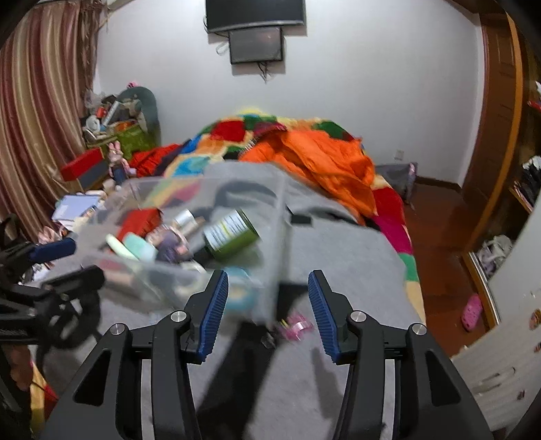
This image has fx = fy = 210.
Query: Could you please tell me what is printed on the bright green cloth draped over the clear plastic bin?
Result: The cloth draped behind the clear bin is bright orange rather than green, and I can't see any print on it.
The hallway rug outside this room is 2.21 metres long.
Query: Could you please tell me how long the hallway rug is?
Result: 2.21 metres
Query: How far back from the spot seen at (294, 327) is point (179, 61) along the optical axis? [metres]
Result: About 1.135 meters.
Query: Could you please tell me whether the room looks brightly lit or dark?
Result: Brightly lit
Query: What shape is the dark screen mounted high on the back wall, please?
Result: The dark screen is rectangular.
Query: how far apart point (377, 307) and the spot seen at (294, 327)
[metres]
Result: About 0.088 meters.
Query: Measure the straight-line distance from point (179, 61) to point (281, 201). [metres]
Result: About 1.888 meters.
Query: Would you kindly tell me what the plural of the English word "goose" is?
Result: The plural of "goose" is "geese".
